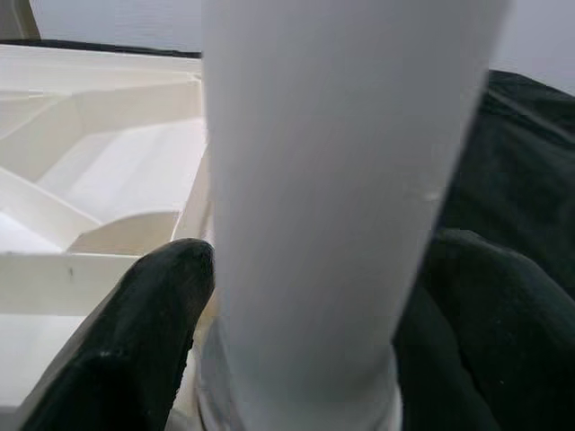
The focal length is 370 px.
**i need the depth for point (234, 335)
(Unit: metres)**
0.072 metres.

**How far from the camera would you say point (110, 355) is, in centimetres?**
5.7 centimetres.

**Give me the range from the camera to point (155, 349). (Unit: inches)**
2.5 inches.

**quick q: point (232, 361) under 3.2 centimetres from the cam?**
No.

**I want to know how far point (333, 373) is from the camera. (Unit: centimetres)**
6.6 centimetres.

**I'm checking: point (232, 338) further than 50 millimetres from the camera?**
Yes.

